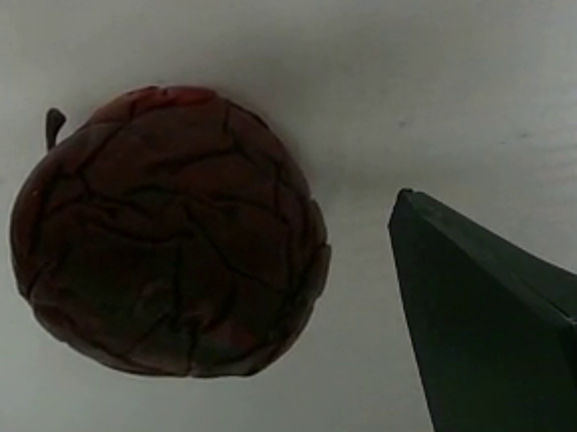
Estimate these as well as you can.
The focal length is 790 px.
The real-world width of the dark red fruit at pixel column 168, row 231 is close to 67 mm.
